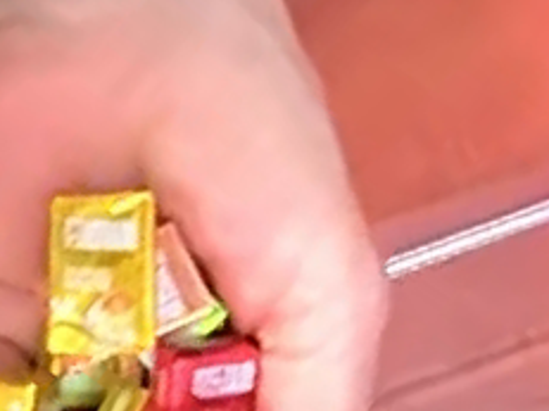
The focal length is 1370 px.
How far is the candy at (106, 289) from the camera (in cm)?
21.4
